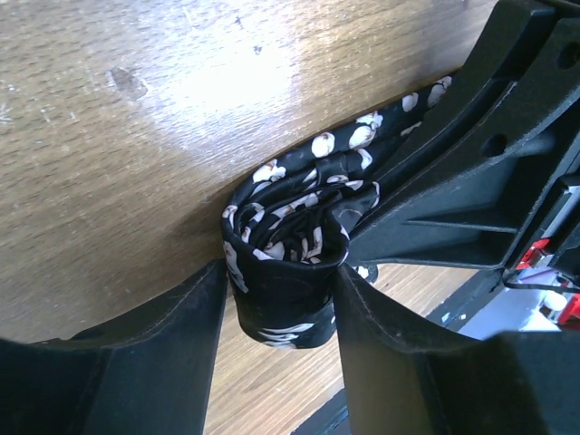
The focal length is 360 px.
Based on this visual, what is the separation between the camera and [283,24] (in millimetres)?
122

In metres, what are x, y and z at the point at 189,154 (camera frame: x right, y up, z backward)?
(-0.036, 0.023, -0.124)

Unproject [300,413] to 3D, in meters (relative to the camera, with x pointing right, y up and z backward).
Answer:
(0.007, -0.162, -0.297)

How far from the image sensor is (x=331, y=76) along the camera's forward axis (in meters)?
0.14

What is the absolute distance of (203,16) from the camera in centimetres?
10.5

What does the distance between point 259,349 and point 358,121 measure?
5.51 inches

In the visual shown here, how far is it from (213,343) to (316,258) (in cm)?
4.8

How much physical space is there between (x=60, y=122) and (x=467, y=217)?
0.15 meters

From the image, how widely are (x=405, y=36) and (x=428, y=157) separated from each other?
58mm

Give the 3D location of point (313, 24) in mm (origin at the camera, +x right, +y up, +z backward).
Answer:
(8, 72, -129)

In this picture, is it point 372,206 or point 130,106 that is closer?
point 130,106

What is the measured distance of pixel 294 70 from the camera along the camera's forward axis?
133 millimetres

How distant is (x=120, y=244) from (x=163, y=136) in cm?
4.1

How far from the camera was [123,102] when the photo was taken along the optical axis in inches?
4.05

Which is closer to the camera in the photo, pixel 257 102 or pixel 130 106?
pixel 130 106

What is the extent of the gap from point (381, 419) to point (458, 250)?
4.70 inches

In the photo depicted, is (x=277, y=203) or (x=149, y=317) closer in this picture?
(x=149, y=317)

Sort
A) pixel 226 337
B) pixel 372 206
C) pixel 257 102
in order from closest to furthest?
pixel 257 102, pixel 372 206, pixel 226 337

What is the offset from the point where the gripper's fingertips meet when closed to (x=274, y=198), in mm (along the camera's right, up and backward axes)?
(-1, 28, 0)

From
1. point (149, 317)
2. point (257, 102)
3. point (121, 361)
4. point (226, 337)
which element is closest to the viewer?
point (121, 361)

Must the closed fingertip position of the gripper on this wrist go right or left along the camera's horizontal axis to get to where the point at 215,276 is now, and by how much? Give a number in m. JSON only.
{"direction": "left", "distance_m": 0.020}

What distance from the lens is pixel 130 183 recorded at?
116 millimetres

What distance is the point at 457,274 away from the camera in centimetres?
38.0

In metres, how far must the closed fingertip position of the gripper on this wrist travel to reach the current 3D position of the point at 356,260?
0.04

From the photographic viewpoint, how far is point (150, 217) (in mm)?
126

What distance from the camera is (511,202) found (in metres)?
0.15

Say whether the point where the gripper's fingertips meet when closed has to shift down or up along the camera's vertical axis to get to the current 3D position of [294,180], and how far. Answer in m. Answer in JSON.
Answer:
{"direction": "up", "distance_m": 0.036}
